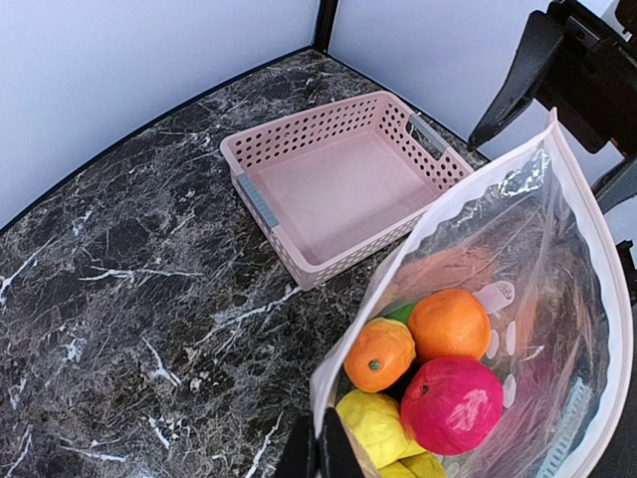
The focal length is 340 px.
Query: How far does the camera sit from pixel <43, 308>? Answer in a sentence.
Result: In this image, the depth of pixel <43, 308> is roughly 0.341m.
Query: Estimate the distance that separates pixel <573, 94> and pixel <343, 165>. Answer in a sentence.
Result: As the crow flies, pixel <573, 94> to pixel <343, 165> is 0.391m.
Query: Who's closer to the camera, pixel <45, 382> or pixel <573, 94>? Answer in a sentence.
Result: Weighing pixel <45, 382> against pixel <573, 94> for camera distance, the nearer is pixel <573, 94>.
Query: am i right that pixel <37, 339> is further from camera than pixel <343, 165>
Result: nope
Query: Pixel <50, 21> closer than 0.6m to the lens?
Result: yep
